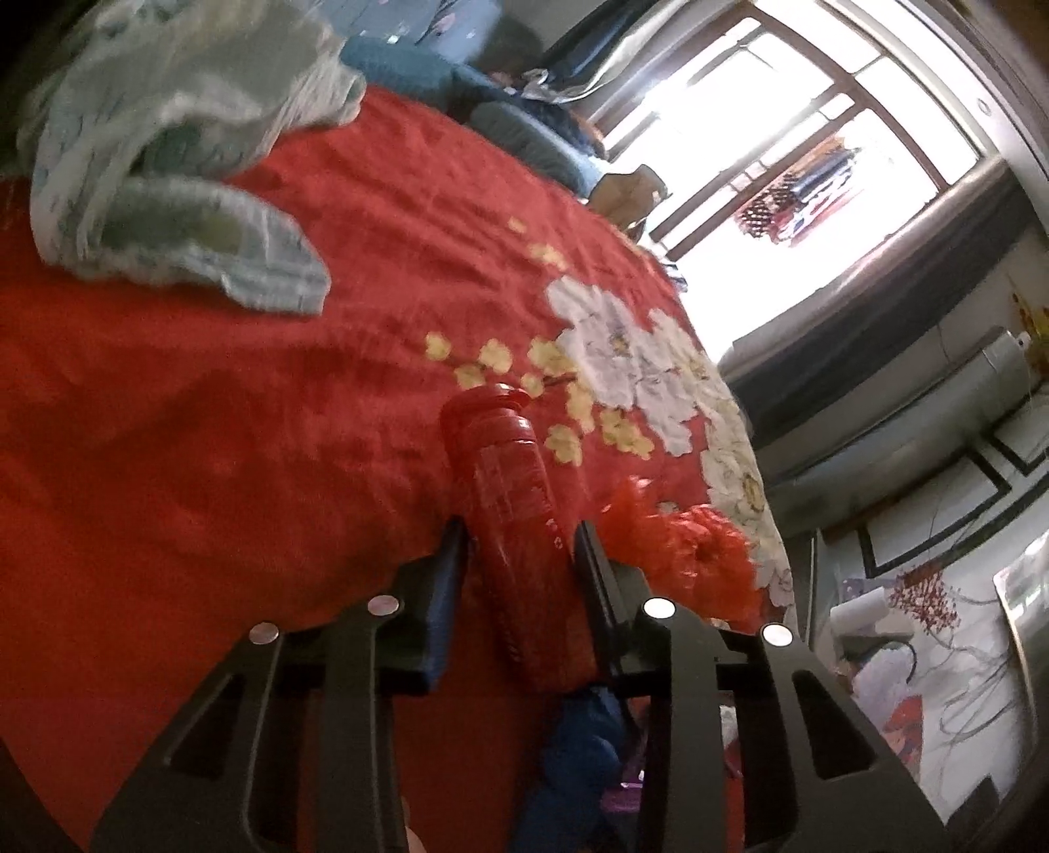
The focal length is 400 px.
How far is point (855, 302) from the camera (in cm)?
135.8
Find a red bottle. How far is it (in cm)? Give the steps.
Pixel: (493, 448)
Edge pixels: (478, 550), (560, 528)
Apparent size = sqrt((560 - 478)**2 + (550 - 528)**2) = 85 px
Actual size ~ 2.4 cm
Depth = focal length * actual size / apparent size = 400 * 2.4 / 85 = 11.3 cm
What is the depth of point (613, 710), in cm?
10.2
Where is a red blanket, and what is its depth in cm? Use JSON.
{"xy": [209, 469], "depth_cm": 9.1}
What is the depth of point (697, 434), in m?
0.317
